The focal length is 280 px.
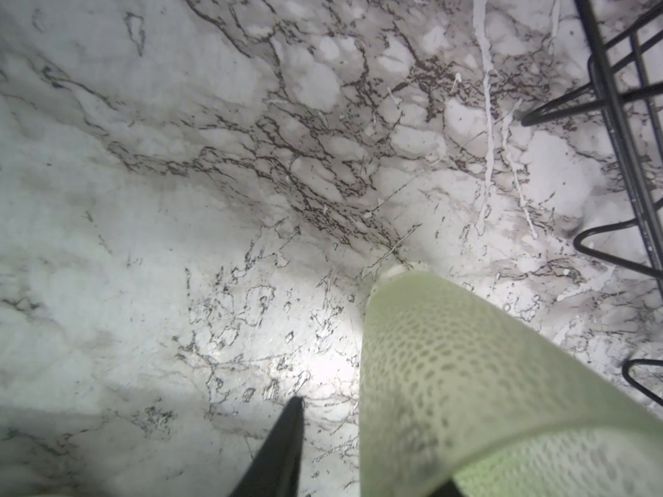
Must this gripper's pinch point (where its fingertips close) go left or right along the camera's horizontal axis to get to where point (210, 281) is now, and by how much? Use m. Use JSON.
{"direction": "left", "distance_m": 0.068}

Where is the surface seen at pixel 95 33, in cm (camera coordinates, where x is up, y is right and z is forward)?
(8.9, -10.5, 13.1)

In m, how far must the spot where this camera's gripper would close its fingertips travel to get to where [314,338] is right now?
0.073

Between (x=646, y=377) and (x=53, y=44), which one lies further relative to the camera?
(x=646, y=377)

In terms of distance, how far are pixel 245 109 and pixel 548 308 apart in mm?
221

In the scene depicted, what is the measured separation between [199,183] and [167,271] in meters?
0.047

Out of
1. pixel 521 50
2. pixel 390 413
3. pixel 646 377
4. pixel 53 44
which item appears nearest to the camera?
pixel 390 413

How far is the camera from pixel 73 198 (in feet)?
0.457

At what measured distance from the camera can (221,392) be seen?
0.531ft

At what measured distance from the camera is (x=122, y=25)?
0.434 feet

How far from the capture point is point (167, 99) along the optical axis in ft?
0.453

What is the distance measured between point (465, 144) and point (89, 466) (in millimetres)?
272

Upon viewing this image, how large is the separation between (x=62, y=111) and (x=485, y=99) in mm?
213

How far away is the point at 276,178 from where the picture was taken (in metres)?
0.149

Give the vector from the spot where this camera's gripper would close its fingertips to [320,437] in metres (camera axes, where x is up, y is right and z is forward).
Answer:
(-0.059, -0.010, 0.081)

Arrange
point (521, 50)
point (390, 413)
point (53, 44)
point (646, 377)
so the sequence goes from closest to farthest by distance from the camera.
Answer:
point (390, 413), point (53, 44), point (521, 50), point (646, 377)

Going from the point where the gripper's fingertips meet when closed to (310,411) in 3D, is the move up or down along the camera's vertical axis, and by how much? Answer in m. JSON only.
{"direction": "down", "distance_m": 0.042}

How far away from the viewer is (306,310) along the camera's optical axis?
0.161m

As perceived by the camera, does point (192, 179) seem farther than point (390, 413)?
Yes

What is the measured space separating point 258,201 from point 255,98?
1.88 inches

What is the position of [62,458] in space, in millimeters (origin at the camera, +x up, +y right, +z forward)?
(-107, -146, 156)

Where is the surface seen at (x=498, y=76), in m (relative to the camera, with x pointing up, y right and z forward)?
(0.092, 0.095, 0.156)

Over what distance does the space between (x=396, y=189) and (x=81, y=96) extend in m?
0.157

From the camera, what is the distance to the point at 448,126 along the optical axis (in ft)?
0.514

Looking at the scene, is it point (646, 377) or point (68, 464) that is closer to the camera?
point (68, 464)

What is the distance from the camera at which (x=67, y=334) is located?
0.147 meters

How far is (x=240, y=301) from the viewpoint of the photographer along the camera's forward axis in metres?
0.156
